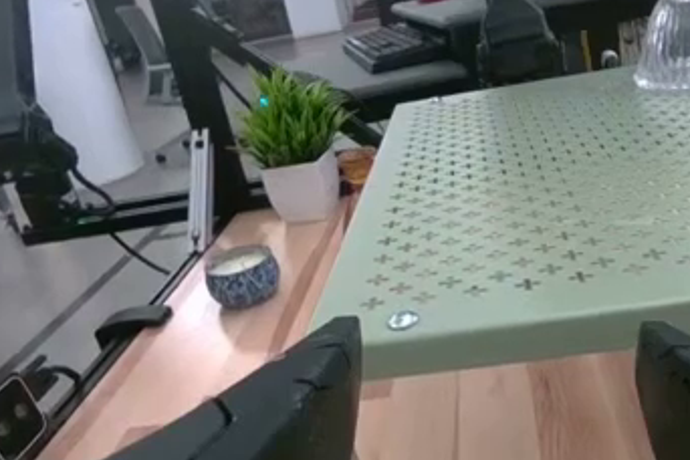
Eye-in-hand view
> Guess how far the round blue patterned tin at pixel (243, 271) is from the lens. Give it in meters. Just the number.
0.552
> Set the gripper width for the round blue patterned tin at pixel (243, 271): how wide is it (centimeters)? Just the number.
6.0
